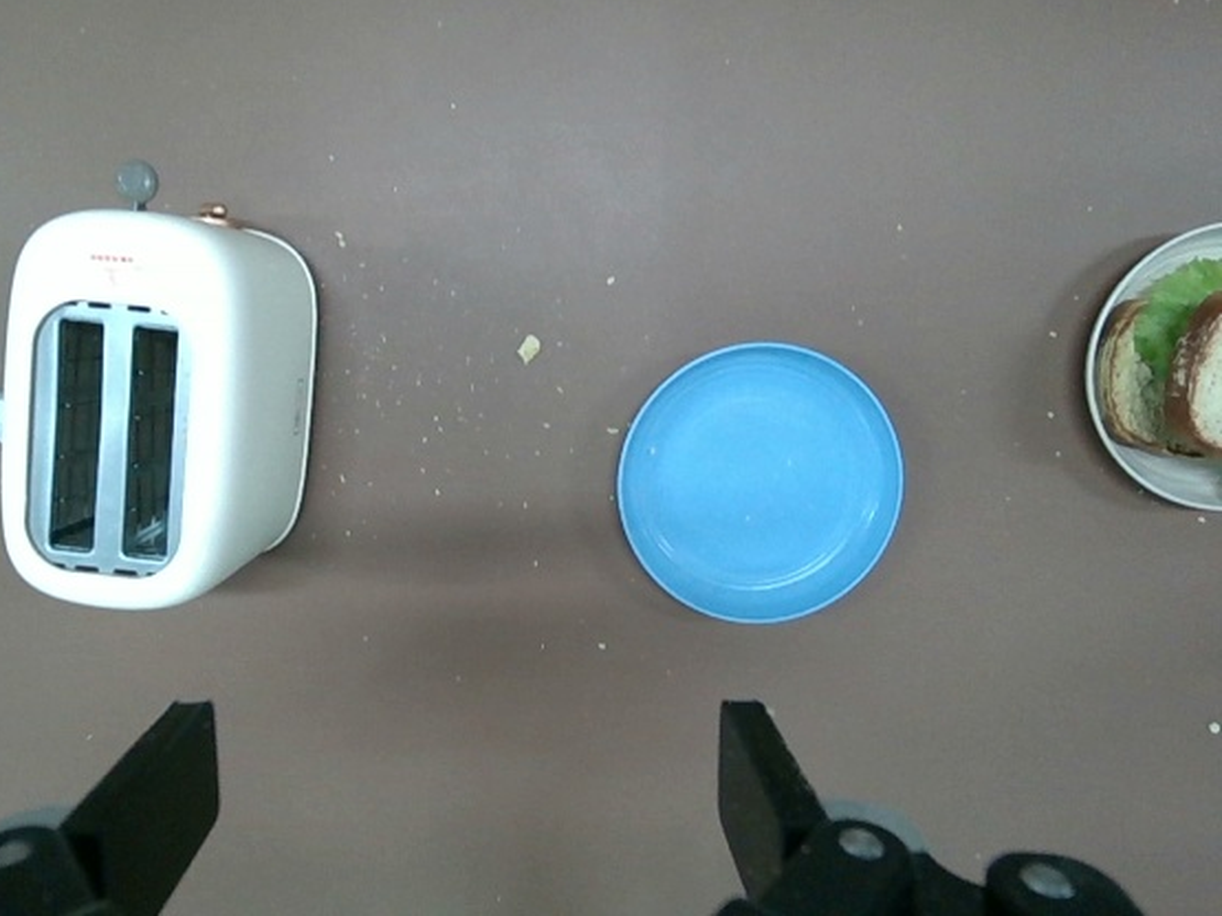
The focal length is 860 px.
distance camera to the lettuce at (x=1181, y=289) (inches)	23
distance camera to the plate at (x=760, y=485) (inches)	24
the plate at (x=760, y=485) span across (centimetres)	20
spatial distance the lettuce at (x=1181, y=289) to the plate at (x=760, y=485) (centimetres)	31
